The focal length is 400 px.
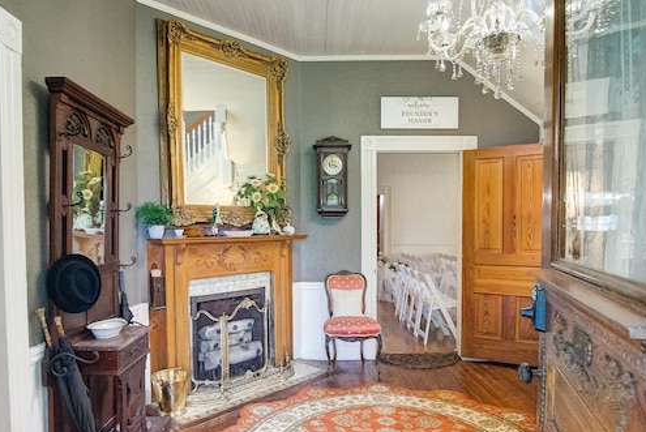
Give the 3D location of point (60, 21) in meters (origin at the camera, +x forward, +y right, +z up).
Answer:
(2.08, -1.40, 1.03)

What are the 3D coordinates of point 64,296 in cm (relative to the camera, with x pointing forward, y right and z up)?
(187, -128, -40)

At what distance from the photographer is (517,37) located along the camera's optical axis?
8.56ft

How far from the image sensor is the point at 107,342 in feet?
6.66

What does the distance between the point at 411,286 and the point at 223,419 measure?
10.7ft

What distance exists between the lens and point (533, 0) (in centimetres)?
306

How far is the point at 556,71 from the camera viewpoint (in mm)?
1153

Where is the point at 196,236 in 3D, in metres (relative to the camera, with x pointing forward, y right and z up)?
(3.11, -1.02, -0.17)

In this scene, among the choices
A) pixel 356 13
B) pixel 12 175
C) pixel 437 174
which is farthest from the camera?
pixel 437 174

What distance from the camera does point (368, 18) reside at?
352 cm

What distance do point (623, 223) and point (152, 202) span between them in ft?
9.59

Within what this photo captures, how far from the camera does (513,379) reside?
3683mm

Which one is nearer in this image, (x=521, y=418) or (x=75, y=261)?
(x=75, y=261)

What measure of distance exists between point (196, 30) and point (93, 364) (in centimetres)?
278

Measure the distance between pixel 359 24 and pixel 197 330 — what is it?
9.81 ft

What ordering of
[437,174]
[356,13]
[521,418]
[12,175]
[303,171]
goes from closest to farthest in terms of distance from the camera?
[12,175] → [521,418] → [356,13] → [303,171] → [437,174]

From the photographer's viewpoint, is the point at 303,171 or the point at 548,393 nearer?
the point at 548,393

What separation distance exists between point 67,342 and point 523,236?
387 centimetres

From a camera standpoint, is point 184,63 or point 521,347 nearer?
point 184,63

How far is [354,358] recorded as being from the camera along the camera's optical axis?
411 cm

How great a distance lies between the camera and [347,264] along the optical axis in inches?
166

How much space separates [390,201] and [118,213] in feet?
18.1

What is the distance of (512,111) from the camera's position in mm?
4377
